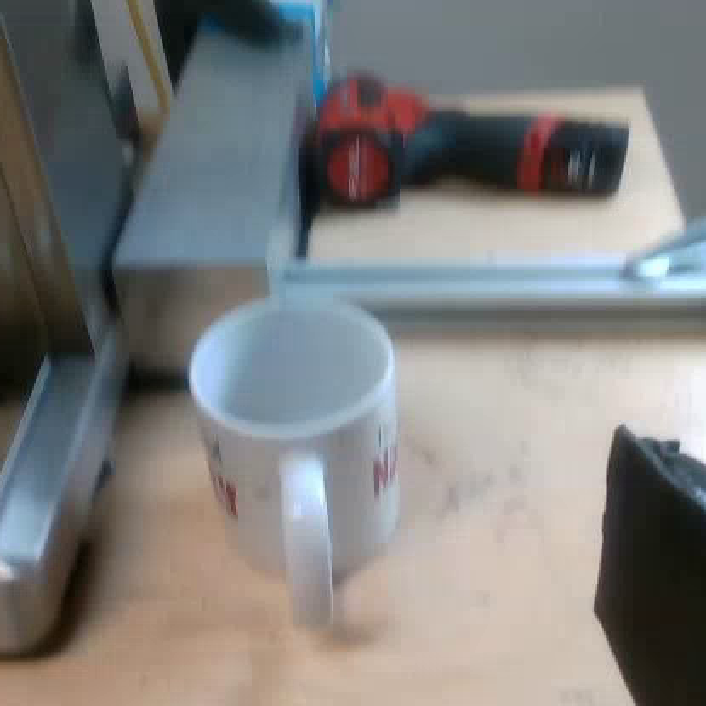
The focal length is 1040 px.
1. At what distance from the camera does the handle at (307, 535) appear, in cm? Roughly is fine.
37 cm, roughly.
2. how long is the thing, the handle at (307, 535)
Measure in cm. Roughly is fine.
close to 6 cm
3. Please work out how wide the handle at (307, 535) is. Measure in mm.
I'd estimate 16 mm.
